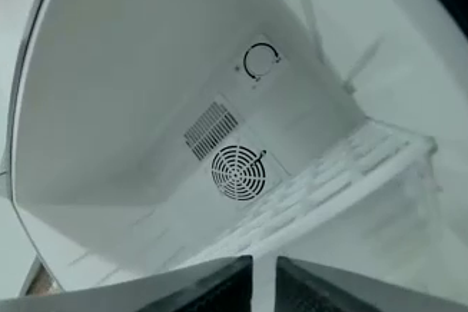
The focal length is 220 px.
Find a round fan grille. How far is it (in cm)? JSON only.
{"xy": [236, 172], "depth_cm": 29.1}
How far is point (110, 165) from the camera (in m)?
0.283
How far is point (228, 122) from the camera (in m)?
0.283
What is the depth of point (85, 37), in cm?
11.7
